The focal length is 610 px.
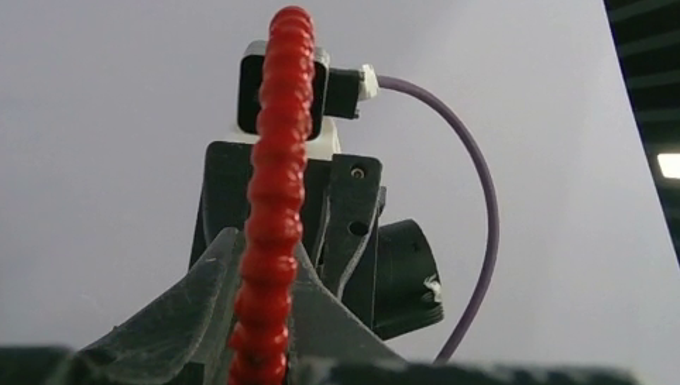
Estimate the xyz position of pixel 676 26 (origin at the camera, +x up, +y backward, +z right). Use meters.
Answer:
(0.638, -2.419, 1.278)

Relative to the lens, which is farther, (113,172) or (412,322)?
(113,172)

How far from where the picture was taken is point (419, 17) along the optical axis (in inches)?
32.63

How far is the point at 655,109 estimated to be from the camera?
9.036 feet

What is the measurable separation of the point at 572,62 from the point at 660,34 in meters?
1.928

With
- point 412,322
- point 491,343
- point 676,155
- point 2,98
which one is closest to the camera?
point 412,322

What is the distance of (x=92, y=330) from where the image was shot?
74.8 centimetres

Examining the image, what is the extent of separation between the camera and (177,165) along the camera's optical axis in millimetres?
761

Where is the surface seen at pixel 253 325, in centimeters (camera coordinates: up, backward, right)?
(-1.6, -7.5, -1.1)

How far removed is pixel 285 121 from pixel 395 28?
2.555ft

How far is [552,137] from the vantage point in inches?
35.10

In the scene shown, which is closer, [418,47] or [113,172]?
[113,172]

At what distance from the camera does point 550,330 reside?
91.3cm

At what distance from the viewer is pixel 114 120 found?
742 mm

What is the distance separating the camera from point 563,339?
919 millimetres

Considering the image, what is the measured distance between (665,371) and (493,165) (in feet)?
1.376

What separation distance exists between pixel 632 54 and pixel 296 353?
118.06 inches

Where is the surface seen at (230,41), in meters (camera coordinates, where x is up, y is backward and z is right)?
(0.194, -0.769, -0.141)

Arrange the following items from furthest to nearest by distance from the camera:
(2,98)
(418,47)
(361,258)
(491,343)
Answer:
(491,343)
(418,47)
(2,98)
(361,258)

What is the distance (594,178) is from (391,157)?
12.00 inches

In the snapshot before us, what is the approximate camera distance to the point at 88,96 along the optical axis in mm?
735

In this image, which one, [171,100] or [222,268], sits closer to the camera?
[222,268]

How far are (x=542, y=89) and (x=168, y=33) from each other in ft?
1.705
